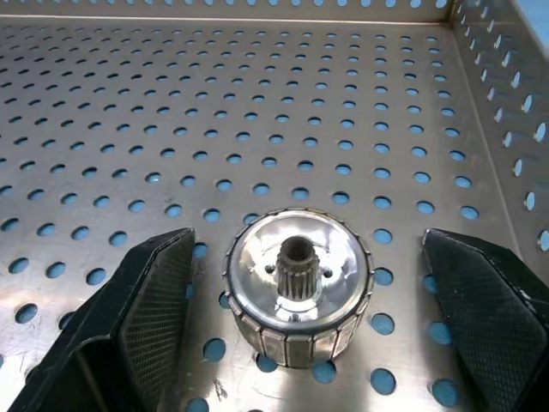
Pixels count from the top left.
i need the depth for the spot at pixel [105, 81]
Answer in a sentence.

In camera coordinates, the spot at pixel [105, 81] has a depth of 18.3 cm.

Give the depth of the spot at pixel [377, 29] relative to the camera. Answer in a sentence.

The picture puts the spot at pixel [377, 29] at a depth of 20.7 cm.

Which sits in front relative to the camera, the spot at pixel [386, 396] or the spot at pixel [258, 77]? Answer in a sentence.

In the comparison between the spot at pixel [386, 396] and the spot at pixel [258, 77], the closer to the camera is the spot at pixel [386, 396].

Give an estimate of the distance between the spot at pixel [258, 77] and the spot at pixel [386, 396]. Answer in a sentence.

Measured point to point, the spot at pixel [258, 77] and the spot at pixel [386, 396] are 15.3 cm apart.

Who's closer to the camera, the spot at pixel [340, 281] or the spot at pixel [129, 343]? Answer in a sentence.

Comparing the spot at pixel [340, 281] and the spot at pixel [129, 343], the smaller distance from the camera belongs to the spot at pixel [129, 343].

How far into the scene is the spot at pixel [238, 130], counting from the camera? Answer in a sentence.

The spot at pixel [238, 130] appears at a camera distance of 15.1 cm.

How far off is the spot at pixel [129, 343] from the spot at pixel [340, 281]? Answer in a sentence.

Taking depth into account, the spot at pixel [340, 281] and the spot at pixel [129, 343] are 4.8 cm apart.

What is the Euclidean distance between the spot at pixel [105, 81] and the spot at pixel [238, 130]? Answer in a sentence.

The spot at pixel [238, 130] lies at a distance from the spot at pixel [105, 81] of about 8.9 cm.

